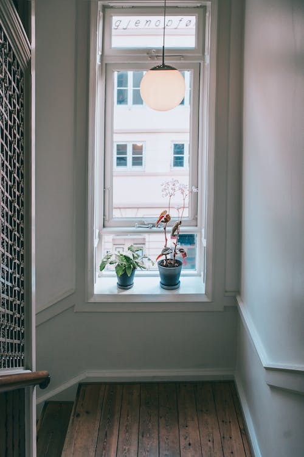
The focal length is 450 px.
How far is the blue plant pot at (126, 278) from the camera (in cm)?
328.9
